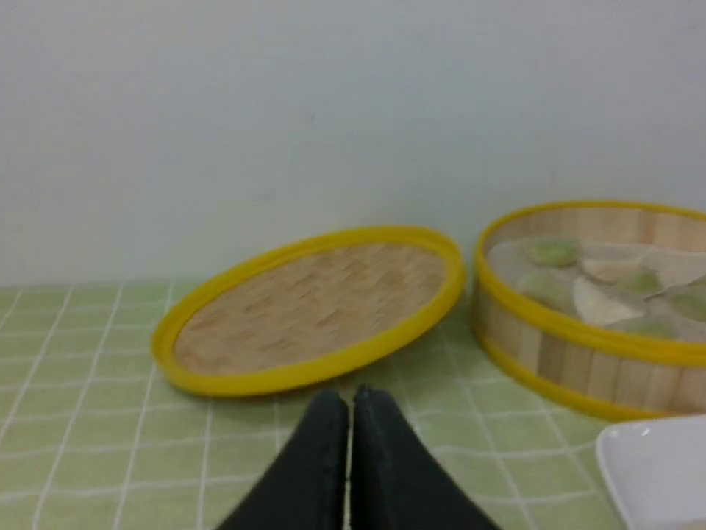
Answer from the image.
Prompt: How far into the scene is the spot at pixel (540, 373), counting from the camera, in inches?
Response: 19.0in

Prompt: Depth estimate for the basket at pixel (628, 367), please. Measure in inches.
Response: 17.3in

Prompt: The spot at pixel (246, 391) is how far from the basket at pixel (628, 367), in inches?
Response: 9.8in

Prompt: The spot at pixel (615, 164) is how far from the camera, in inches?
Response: 25.7in

